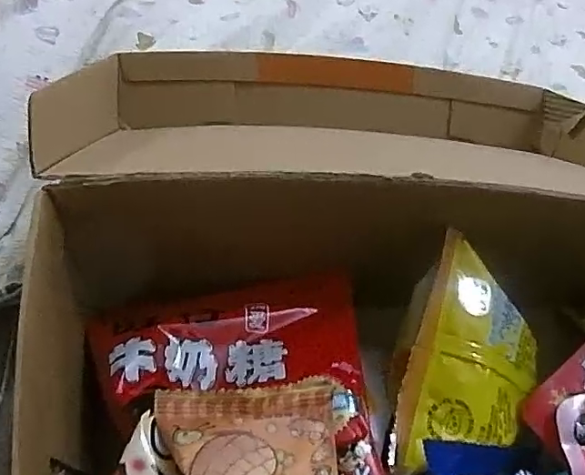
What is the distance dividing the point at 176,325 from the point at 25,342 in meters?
0.068

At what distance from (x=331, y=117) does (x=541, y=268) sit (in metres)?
0.166

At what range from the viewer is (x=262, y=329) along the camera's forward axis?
20.5 cm

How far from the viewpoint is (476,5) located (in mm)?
612

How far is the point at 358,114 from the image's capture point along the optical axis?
0.350 metres

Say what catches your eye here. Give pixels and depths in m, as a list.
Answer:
- open cardboard box (65, 336): 0.180 m

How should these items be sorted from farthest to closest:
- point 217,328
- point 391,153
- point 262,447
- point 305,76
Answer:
point 305,76
point 391,153
point 217,328
point 262,447

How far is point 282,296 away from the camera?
0.718ft

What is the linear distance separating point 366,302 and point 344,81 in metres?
0.162

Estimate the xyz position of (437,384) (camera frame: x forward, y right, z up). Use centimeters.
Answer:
(18.8, 5.1, -5.0)

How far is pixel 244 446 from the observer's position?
152 mm

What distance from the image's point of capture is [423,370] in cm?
18.9

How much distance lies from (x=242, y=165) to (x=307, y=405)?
80 millimetres

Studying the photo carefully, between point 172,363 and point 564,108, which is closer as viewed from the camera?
point 172,363

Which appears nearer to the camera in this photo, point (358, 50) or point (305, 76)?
point (305, 76)

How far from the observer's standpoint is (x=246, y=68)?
33.3cm

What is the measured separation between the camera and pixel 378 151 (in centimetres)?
23.4

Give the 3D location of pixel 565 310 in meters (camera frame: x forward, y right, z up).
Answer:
(0.276, 0.147, -0.034)
